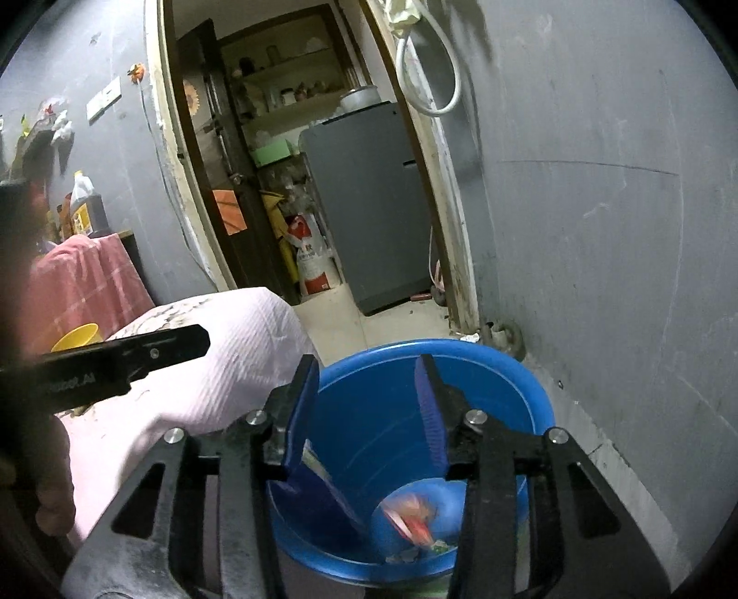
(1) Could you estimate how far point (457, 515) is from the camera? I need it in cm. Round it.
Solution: About 30 cm.
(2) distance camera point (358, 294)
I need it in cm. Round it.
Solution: About 123 cm.
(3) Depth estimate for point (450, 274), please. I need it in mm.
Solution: About 883 mm.
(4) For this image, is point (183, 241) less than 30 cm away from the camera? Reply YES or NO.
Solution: NO.
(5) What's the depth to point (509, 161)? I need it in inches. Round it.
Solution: About 22 in.
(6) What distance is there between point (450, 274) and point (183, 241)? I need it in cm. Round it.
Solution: About 83 cm.
